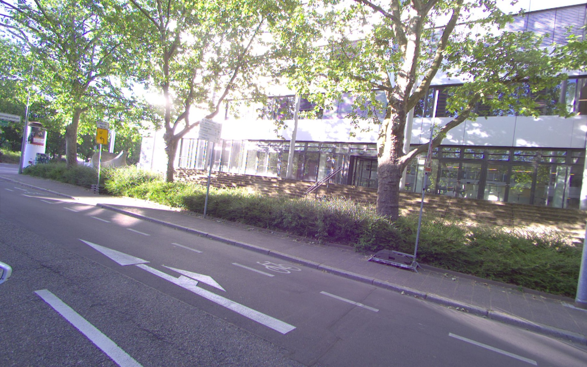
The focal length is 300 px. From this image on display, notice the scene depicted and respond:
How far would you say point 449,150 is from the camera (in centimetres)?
2320

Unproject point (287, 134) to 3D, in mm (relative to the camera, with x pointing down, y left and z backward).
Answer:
(-4650, 646, -25338)

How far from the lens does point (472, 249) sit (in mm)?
7743

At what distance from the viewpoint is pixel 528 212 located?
12895mm

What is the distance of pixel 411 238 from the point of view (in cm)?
816

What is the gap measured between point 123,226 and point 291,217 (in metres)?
4.77

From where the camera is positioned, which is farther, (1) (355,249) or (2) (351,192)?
(2) (351,192)

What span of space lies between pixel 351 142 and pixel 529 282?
16.8m

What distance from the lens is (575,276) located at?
6.31 m

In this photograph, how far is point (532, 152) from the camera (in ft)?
67.4

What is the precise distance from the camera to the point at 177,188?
43.7 feet

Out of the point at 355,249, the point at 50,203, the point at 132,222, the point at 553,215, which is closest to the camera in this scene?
the point at 355,249

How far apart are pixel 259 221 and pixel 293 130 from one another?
11224 mm

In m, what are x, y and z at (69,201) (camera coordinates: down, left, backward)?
(0.39, 9.04, -12.10)

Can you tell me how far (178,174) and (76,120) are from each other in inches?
295

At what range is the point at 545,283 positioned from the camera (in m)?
6.29

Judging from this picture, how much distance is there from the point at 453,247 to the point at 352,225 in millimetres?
2534

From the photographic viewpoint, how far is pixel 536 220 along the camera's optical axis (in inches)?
482

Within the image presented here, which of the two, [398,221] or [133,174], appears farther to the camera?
[133,174]

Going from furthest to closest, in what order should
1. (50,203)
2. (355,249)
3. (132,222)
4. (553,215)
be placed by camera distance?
(553,215)
(50,203)
(132,222)
(355,249)

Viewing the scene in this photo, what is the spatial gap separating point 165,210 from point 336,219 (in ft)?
24.0

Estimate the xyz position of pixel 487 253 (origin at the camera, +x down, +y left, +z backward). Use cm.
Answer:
(143, -461, -723)

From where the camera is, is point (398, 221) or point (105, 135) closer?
point (398, 221)
